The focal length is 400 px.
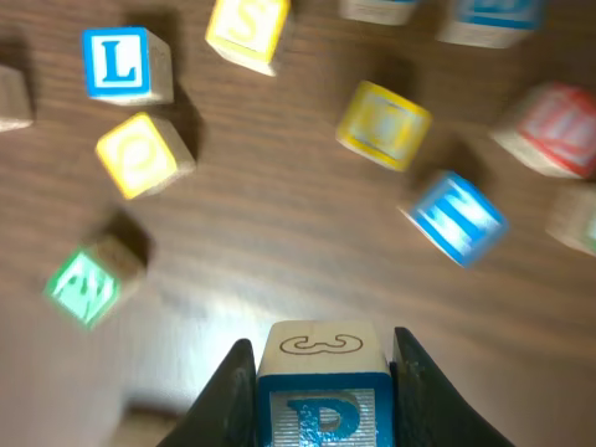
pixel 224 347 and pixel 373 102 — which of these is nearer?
pixel 373 102

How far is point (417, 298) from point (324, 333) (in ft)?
0.466

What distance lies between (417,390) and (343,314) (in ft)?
0.546

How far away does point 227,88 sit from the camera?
0.713ft

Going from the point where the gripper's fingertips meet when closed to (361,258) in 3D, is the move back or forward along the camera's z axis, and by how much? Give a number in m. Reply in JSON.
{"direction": "forward", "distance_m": 0.132}

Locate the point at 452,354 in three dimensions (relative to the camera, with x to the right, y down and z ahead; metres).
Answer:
(0.090, 0.076, 0.231)

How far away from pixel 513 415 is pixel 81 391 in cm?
26.3

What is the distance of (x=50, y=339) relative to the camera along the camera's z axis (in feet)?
0.811

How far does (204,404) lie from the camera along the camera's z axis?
67 millimetres

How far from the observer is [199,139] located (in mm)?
223

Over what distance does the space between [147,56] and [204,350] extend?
0.163 metres

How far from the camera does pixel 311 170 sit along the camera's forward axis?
0.725 feet

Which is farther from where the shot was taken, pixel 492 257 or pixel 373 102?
pixel 492 257

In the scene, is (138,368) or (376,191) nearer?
(376,191)

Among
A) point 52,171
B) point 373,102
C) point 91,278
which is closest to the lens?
point 373,102

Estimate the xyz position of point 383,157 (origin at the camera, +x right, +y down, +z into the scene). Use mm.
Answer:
(40, -31, 187)

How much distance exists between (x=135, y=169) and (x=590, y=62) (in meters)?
0.238

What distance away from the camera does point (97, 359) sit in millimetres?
247

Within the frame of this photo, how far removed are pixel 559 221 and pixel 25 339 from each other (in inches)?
12.48

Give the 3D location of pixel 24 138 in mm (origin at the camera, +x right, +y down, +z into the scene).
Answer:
(-153, -48, 229)

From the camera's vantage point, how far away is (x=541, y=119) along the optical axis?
0.592ft

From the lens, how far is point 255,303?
235 millimetres

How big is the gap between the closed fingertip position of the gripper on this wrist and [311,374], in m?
0.013

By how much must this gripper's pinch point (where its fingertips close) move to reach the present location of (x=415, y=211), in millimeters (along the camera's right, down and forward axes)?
(54, -40, 97)

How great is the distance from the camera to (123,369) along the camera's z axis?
0.247 m

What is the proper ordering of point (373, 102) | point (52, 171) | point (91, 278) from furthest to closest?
point (52, 171) > point (91, 278) > point (373, 102)

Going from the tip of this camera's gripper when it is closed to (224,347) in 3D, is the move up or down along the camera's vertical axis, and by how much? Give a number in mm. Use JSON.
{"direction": "down", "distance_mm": 39}
